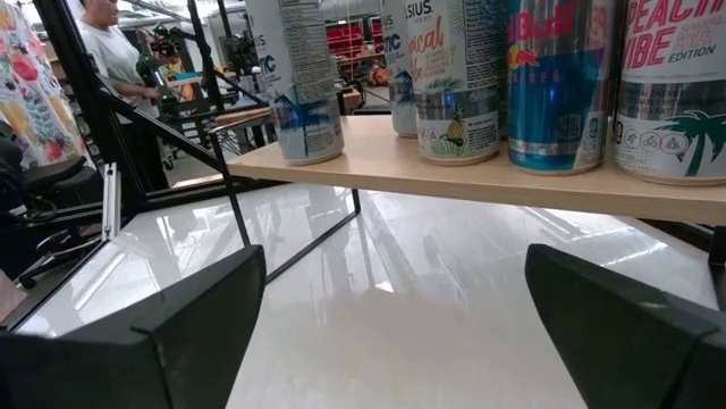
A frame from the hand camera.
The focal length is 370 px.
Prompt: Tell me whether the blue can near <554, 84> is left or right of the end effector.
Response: right

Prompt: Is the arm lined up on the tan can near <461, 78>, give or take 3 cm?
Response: no

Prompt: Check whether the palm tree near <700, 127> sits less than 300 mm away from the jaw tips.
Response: yes

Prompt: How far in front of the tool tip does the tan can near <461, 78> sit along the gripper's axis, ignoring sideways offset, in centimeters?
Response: 14.2 cm

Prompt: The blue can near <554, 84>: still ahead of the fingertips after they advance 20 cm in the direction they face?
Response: no

